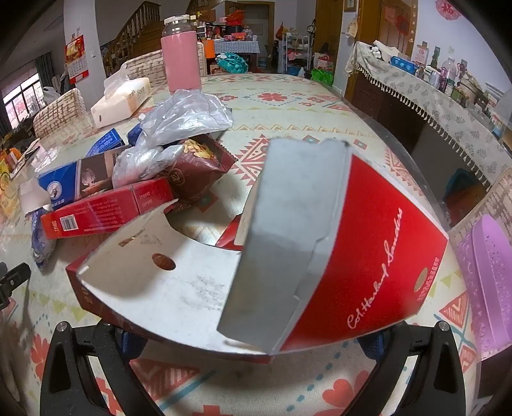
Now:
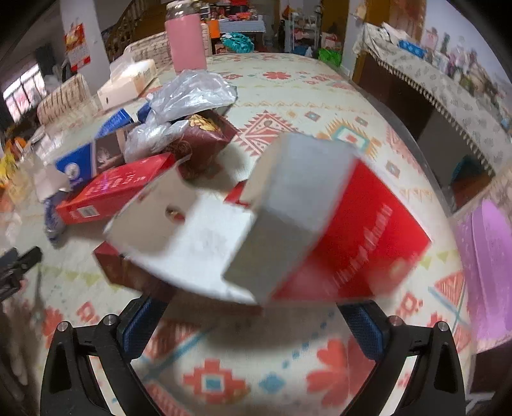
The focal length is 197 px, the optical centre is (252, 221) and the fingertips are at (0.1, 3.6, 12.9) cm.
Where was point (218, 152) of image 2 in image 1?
[213, 182]
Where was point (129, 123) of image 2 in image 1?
[119, 145]
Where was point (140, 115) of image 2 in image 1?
[130, 136]
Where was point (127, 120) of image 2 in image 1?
[117, 141]
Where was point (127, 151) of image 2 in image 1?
[115, 176]
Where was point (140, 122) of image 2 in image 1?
[130, 144]
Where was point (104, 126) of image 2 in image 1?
[94, 147]
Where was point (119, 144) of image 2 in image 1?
[106, 167]
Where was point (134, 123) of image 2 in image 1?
[124, 145]
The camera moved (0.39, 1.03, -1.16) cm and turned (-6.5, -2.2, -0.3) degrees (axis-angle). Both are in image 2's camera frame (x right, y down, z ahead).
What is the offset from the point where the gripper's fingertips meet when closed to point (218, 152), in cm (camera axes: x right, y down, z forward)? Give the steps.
Same point in image 1: (213, 182)
Lens distortion: small
With the camera's turn undone = (213, 182) rotated by (6.5, 2.2, 0.3) degrees = (220, 158)
Parallax in y = 158 - 152 = 6 px, too small to triangulate
Depth by eye ≈ 13.8 cm
Right of the camera ≈ -2.5 cm
Down from the camera ≈ -5.1 cm
From the fingertips = (right, down, depth) - fingertips = (-2.5, -5.1, 13.8) - (0.1, 3.6, 12.9) = (-2.6, -8.7, 0.9) cm
Between the fingers? no
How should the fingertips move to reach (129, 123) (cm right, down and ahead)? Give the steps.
Same point in image 1: (119, 145)
Lens distortion: too large to triangulate
Depth by eye ≈ 17.6 cm
Right of the camera ≈ -14.5 cm
Down from the camera ≈ -11.4 cm
From the fingertips = (right, down, depth) - fingertips = (-14.5, -11.4, 17.6) - (0.1, 3.6, 12.9) = (-14.6, -15.0, 4.7) cm
Between the fingers? no
